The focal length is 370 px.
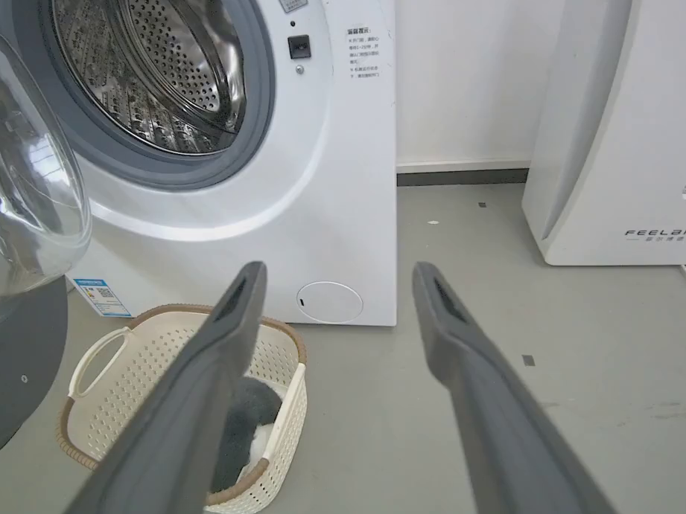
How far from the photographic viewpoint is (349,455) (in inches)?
20.56

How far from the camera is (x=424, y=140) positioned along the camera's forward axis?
93.4 centimetres

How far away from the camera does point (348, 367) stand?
0.629 m

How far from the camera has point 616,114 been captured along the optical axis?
1.678ft

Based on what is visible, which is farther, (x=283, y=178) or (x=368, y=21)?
(x=283, y=178)

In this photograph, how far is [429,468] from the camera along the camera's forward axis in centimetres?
50.0

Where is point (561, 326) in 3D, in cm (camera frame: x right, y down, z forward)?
(38.1, 12.2, 64.7)

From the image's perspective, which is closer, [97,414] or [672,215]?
[97,414]

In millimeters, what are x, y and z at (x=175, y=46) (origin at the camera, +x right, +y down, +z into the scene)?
(-330, -416, 696)

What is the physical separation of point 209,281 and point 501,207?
27.98 inches

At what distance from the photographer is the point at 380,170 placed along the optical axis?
1.445ft

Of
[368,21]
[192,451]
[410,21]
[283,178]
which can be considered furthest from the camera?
[410,21]

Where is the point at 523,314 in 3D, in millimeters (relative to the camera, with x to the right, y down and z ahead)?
(330, 105, 677)

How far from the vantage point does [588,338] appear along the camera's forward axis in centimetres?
62.5

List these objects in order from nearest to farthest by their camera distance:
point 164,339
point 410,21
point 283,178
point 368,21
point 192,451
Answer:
point 192,451 → point 368,21 → point 283,178 → point 164,339 → point 410,21

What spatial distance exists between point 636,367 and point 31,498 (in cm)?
94.5

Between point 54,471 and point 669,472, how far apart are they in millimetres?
871

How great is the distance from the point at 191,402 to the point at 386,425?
1.774 feet

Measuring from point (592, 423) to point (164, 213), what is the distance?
0.696 meters

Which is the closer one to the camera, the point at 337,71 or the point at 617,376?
the point at 337,71

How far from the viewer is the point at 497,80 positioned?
32.19 inches

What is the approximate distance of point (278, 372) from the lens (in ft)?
1.864

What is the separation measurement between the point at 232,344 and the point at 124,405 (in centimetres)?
57.2
